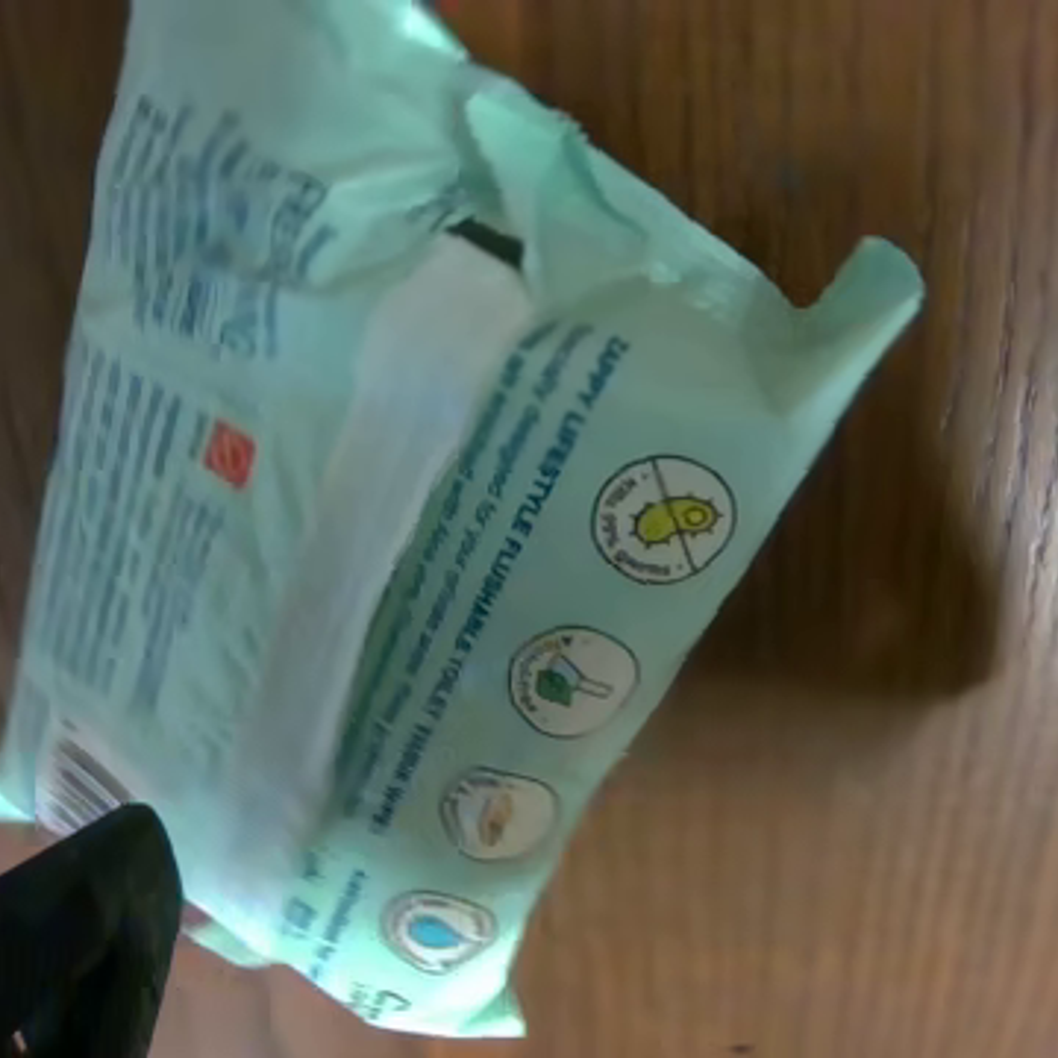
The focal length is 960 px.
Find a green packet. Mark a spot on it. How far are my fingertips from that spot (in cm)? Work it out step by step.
Where the fingertips would meet: at (635, 875), depth ≈ 9.5 cm
Green packet: at (433, 454), depth ≈ 8.6 cm
Ahead = object depth - fingertip depth = 8.6 - 9.5 = -0.9 cm
Right of the fingertips ≈ -1.8 cm
Down from the fingertips ≈ -4.1 cm
Straight-line distance = sqrt(ahead^2 + right^2 + down^2) = sqrt((-0.9)^2 + (-1.8)^2 + (-4.1)^2) = 4.6 cm
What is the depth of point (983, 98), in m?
0.100
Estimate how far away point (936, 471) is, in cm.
11.4
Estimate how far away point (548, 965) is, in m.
0.149
